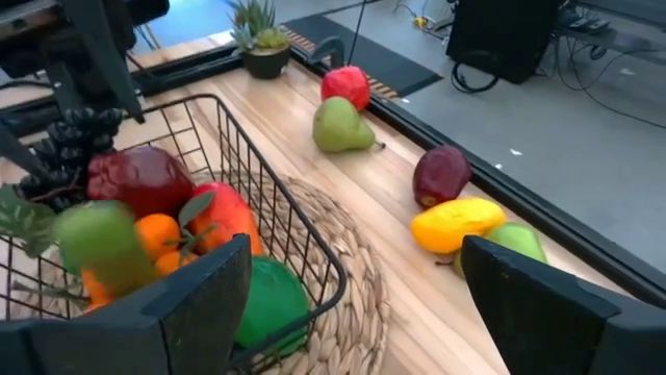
The camera depth at the dark red fruit @ (x=141, y=180) is 11.7in.
Relative to the jaws, the side-to-side position of the dark red fruit @ (x=141, y=180) is 7.0in to the left.
